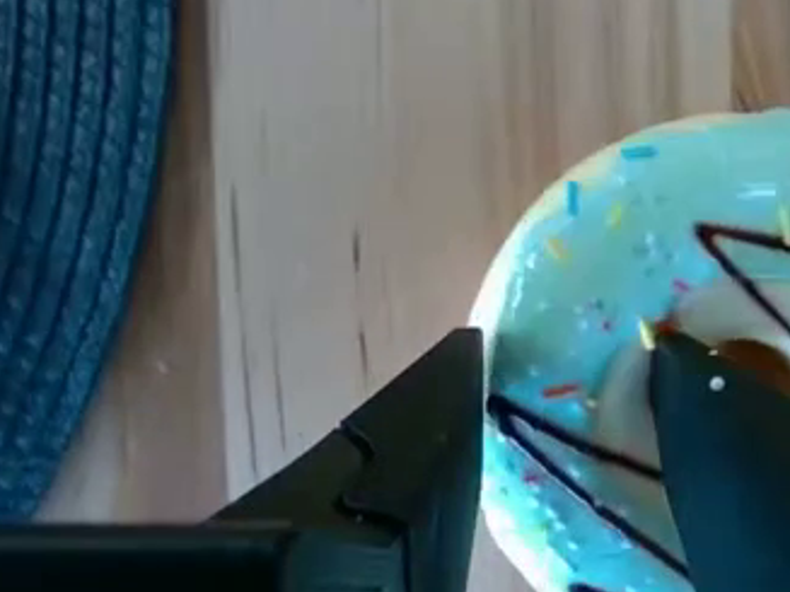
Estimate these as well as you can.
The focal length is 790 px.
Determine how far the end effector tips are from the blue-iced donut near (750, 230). 1.2 in.
